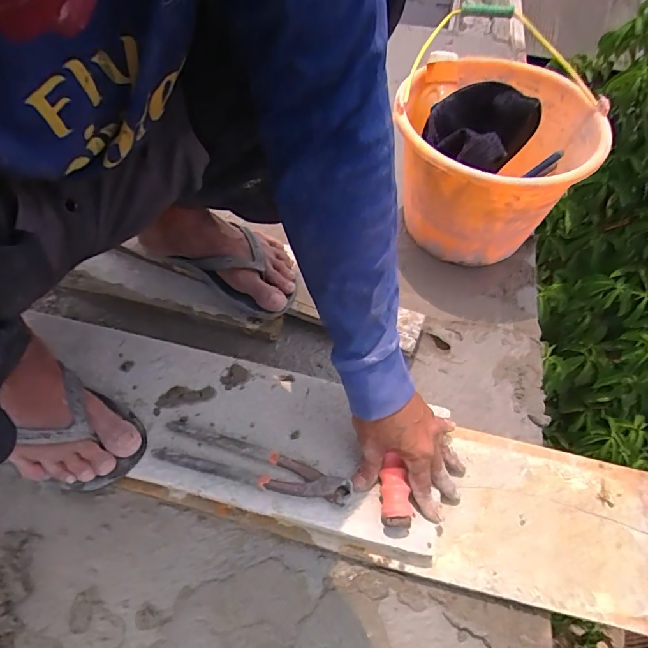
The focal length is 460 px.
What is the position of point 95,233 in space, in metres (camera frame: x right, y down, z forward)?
(-0.245, -0.097, 0.494)

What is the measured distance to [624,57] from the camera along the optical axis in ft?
5.875

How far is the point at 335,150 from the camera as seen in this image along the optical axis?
0.328m

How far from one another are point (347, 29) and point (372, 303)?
207 mm

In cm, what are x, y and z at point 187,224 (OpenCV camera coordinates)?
(-18.4, -13.4, 62.2)

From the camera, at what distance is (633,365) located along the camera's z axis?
2160 millimetres

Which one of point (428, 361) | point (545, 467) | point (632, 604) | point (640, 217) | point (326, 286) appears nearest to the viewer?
point (326, 286)

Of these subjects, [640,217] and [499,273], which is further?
[640,217]

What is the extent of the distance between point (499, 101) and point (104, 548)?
2.351 ft

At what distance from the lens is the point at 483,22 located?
133.0 centimetres

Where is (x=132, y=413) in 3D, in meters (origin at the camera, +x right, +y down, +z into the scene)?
(-0.226, 0.106, 0.547)

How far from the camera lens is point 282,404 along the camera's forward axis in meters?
0.562

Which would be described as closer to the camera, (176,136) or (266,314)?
(176,136)

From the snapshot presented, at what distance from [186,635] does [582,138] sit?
0.773 meters

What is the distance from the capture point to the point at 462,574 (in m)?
0.485

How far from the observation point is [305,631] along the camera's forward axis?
0.467 m

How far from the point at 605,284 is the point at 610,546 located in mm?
1840

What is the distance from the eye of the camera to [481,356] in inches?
25.10

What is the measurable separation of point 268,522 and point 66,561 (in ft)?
0.709

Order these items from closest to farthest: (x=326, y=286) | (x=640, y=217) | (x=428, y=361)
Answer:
(x=326, y=286) → (x=428, y=361) → (x=640, y=217)

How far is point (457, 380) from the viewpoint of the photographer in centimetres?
61.2

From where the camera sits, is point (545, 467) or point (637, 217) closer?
point (545, 467)

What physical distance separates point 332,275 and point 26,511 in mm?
439
